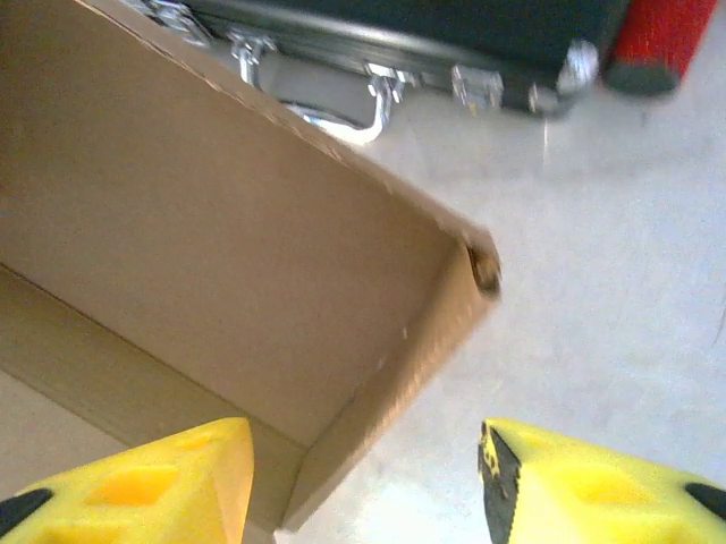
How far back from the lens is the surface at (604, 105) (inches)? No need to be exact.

I'd estimate 10 inches.

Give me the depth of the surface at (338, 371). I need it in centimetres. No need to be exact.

Roughly 19 centimetres from the viewpoint.

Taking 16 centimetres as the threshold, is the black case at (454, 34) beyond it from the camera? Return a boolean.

true

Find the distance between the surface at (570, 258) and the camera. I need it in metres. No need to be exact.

That's 0.26 metres.

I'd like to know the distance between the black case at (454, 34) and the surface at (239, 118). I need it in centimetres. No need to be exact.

Straight line: 12 centimetres.

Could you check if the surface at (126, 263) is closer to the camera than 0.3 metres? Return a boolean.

true

